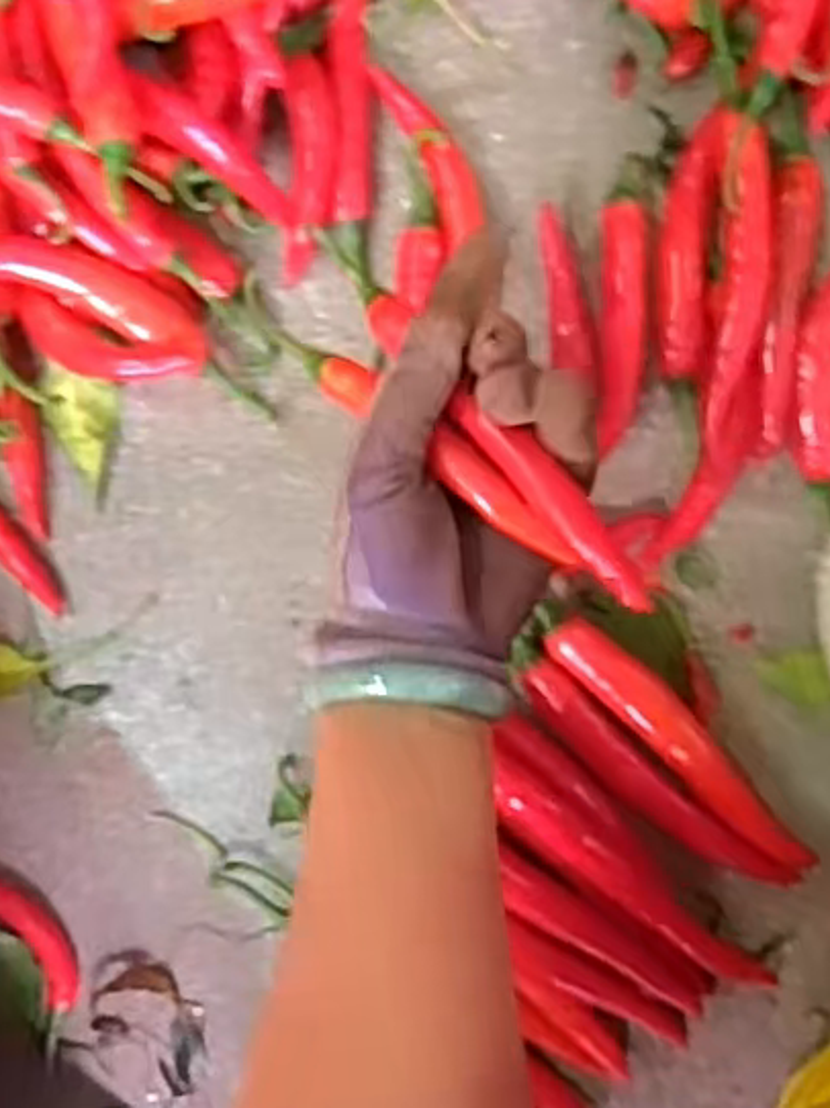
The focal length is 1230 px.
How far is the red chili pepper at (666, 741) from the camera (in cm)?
52.2
